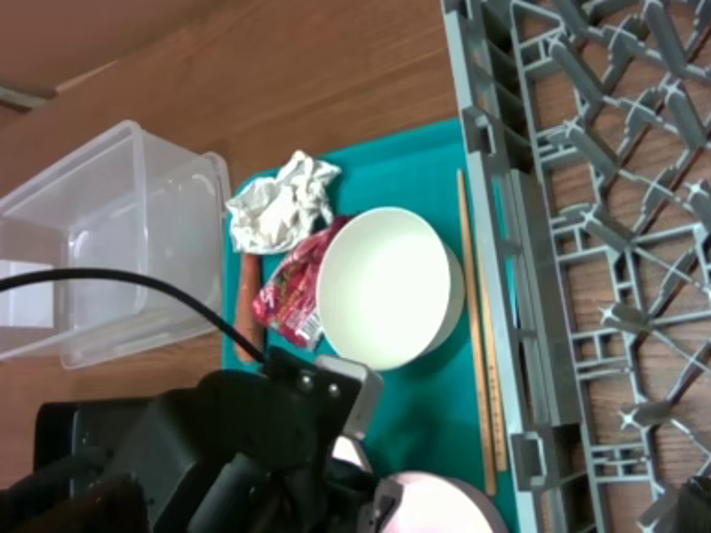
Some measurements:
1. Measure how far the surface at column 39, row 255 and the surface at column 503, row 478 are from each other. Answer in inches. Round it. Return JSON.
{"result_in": 25}
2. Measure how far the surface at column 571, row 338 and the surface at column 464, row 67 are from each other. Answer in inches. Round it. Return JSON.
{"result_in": 7}
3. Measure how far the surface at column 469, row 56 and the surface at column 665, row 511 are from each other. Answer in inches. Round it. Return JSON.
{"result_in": 11}
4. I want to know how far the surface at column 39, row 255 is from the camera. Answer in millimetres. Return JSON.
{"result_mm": 781}
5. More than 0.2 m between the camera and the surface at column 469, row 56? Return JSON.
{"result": true}
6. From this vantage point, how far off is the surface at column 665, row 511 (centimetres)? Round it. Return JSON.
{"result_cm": 30}
